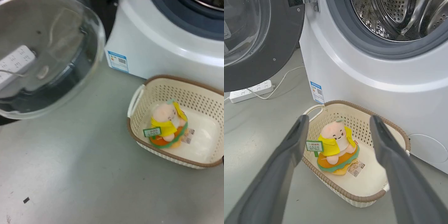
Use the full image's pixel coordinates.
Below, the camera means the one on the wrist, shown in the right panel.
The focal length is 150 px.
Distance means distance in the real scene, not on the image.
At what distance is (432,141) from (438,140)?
0.014m

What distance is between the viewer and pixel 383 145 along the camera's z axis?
8.1cm

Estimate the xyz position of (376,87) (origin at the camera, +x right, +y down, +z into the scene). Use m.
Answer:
(0.113, -0.068, 0.424)

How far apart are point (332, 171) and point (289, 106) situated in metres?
0.437

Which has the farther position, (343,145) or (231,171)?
(231,171)

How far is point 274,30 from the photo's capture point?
0.395 m

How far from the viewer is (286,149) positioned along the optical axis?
0.080 meters

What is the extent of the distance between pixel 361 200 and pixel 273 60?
43.2 cm

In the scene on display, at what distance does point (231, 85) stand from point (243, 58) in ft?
0.320

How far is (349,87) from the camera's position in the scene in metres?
0.496

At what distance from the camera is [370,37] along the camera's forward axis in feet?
1.328

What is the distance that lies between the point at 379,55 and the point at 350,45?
9.4cm

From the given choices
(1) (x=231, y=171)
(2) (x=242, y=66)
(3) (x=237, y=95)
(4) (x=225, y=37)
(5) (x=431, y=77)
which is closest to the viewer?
(5) (x=431, y=77)

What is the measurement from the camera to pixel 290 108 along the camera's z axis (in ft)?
2.481

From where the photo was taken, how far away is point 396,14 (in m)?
0.624

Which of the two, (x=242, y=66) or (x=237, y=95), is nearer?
(x=242, y=66)

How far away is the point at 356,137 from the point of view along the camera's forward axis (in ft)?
1.854

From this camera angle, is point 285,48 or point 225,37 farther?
point 285,48

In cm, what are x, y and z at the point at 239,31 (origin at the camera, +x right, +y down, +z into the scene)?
(-24.4, -20.2, 37.1)

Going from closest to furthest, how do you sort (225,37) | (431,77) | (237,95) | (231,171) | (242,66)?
(431,77), (225,37), (242,66), (231,171), (237,95)

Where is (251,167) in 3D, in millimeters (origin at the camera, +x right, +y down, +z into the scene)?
(-306, 200, 545)

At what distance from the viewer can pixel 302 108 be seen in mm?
746

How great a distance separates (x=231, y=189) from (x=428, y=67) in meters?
0.673
